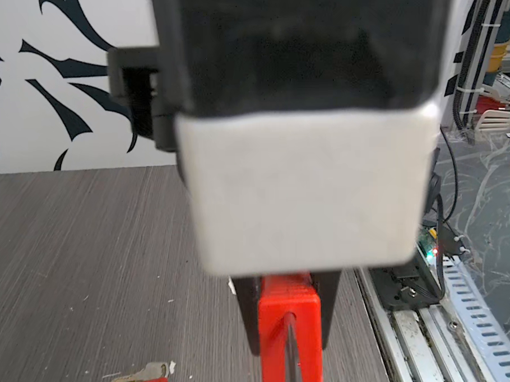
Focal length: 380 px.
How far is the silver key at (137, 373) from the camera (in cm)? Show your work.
Actual size ≈ 4.7 cm
Opposite edges: (117, 377), (167, 368)
Size in pixels = √((167 - 117)² + (377 - 368)²) = 51 px
Depth = focal length · actual size / size in pixels = 380 · 4.7 / 51 = 35.0 cm
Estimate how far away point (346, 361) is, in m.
0.378
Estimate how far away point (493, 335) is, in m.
0.399
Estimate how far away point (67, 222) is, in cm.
53.8
